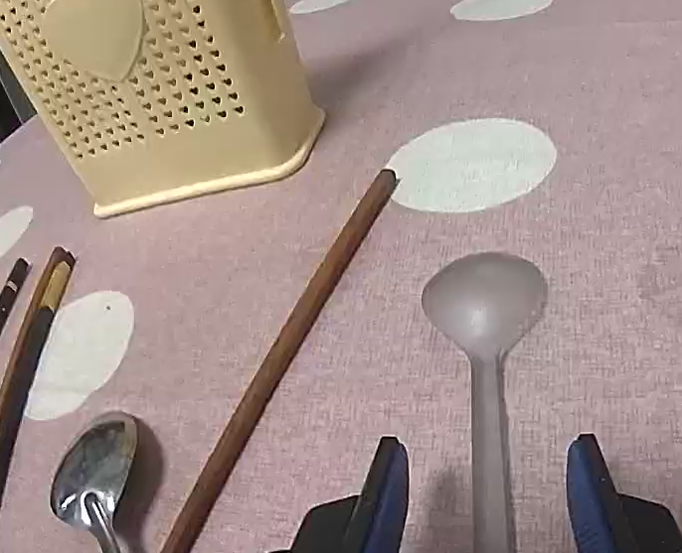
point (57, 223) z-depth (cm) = 35
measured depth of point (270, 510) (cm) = 16
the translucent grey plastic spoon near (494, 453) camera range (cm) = 15
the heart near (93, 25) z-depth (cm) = 24
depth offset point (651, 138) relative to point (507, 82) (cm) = -7
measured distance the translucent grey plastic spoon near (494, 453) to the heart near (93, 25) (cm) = 24
